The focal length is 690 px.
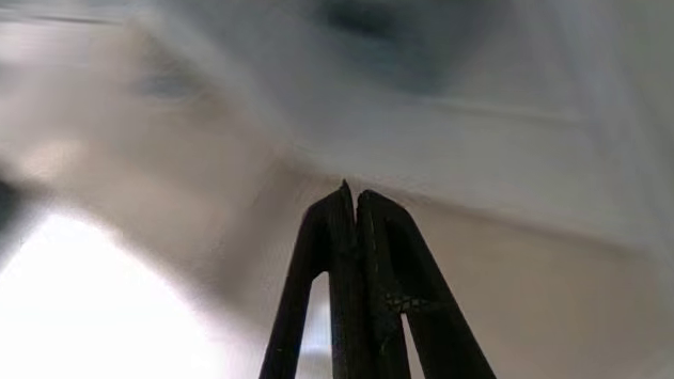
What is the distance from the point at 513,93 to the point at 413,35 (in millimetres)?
76

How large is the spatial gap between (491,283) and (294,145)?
186 millimetres

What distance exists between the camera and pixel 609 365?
40.8 centimetres

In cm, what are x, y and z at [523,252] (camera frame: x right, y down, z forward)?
(12.4, 4.3, 47.2)

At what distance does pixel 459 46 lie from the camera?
49.1 cm

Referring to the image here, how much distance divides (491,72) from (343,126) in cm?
12.0

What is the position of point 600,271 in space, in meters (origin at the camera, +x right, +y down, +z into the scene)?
(0.162, 0.051, 0.438)

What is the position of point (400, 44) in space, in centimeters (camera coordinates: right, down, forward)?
(4.2, -9.8, 48.8)

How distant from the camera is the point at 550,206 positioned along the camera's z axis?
42.9 centimetres

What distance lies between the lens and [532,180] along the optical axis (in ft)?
1.444

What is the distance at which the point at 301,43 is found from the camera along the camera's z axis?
0.508 meters

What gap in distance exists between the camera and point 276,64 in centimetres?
50.0

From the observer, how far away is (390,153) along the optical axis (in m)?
0.513

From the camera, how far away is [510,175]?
450 mm

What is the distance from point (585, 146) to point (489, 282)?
0.357 feet

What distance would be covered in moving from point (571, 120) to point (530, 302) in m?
0.117

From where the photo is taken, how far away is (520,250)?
474mm

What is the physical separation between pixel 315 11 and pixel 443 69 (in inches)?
3.92
